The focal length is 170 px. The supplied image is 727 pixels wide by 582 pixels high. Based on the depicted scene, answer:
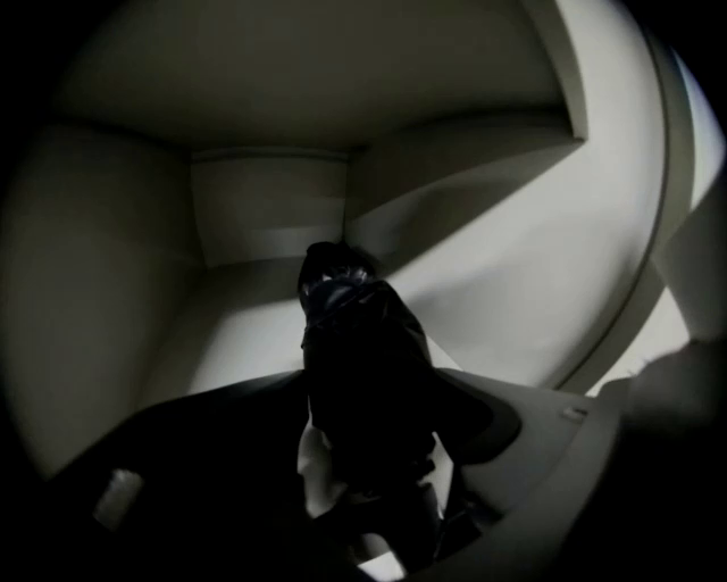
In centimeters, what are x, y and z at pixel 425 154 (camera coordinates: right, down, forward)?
(5.9, -13.5, 13.9)

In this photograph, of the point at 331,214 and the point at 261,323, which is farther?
the point at 331,214

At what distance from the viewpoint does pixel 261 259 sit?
30.4 cm

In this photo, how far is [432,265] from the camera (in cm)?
16.5

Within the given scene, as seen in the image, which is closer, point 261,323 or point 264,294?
point 261,323

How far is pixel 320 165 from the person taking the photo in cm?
26.6

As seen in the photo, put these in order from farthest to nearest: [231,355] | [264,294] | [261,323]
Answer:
[264,294]
[261,323]
[231,355]

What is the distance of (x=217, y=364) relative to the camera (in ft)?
0.392

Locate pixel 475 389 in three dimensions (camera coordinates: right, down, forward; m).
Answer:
(0.052, 0.048, 0.067)

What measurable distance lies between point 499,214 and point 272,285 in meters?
0.281

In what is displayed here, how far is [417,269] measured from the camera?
7.26 inches

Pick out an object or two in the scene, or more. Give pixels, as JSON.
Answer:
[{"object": "black umbrella", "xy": [365, 374]}]

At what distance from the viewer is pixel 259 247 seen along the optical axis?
0.954 ft

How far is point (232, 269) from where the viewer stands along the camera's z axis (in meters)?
0.268

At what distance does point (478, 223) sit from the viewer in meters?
0.113

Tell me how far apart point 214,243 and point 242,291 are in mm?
132

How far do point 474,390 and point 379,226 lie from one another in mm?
217

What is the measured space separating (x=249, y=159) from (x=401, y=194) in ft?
0.843
